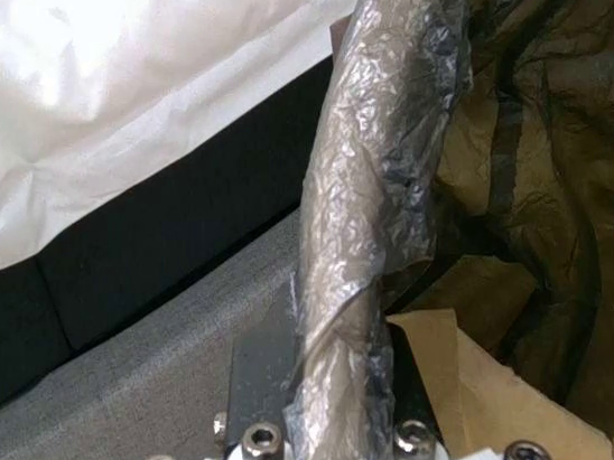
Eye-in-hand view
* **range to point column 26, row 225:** 30.3 centimeters
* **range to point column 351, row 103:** 11.5 centimeters
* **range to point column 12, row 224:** 29.5 centimeters
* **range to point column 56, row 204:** 31.4 centimeters
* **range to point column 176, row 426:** 44.4 centimeters
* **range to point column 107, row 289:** 40.7 centimeters
